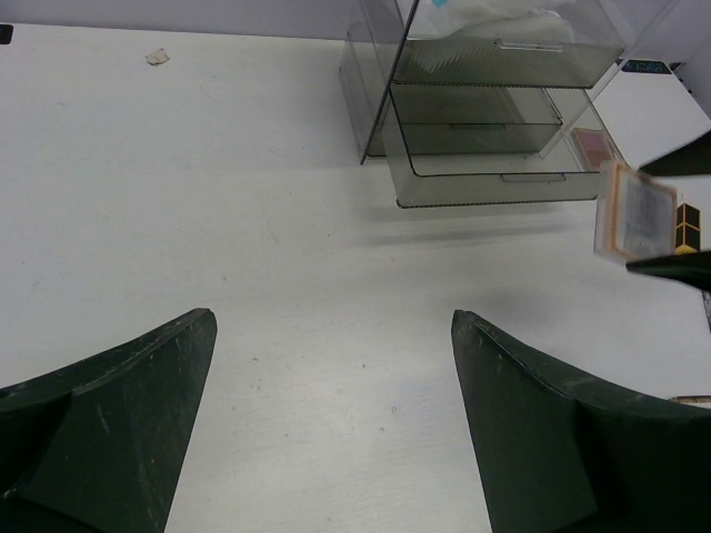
How far apart, point to point, are point column 247, row 88 and point column 39, row 331, in cm? Round it. Answer in JSON.
Answer:
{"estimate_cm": 35}
How do point column 529, row 493 and point column 463, row 220 compare, which is closer to the camera? Answer in JSON.
Answer:
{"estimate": "point column 529, row 493"}
Does point column 39, row 331 fall at a range of less than 20 cm from the camera? Answer in JSON.
Answer:
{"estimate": false}
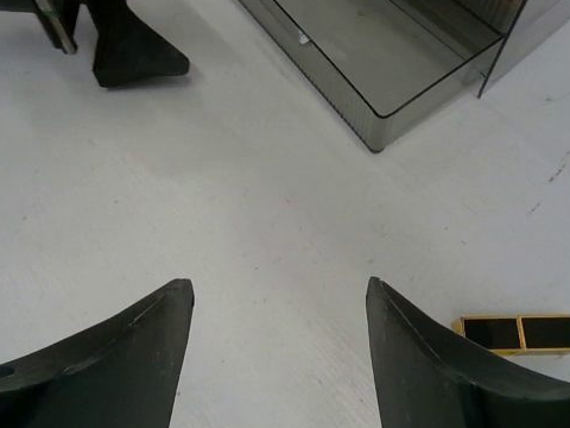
How far apart, point to point, are point column 515, row 48 and point column 44, row 133, in cm? Round it. Answer in JSON.
Answer:
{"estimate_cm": 38}
How do point column 154, row 306 and point column 240, row 152 compare, which is closer to the camera? Answer in JSON.
Answer:
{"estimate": "point column 154, row 306"}
Does point column 515, row 48 fall at a range of less than 20 cm from the camera? Answer in JSON.
Answer:
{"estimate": false}
